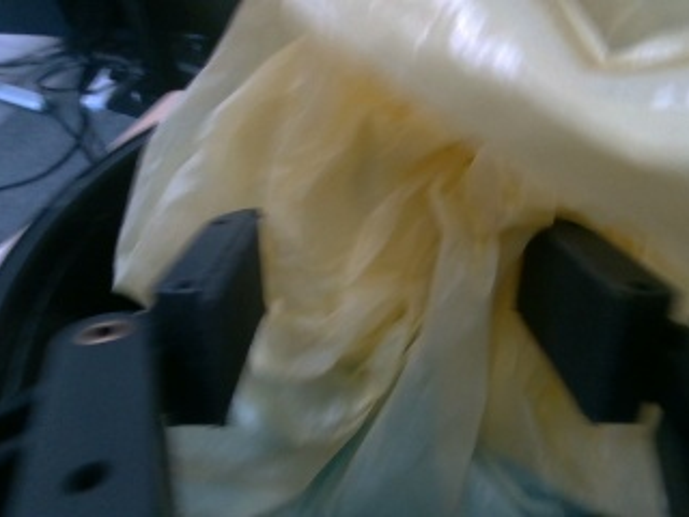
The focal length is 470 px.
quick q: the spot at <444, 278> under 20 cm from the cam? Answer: yes
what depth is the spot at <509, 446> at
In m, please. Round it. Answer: around 0.10 m
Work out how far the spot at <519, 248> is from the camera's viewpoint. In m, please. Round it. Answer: around 0.10 m
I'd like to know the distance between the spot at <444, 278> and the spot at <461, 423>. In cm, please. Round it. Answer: around 3 cm
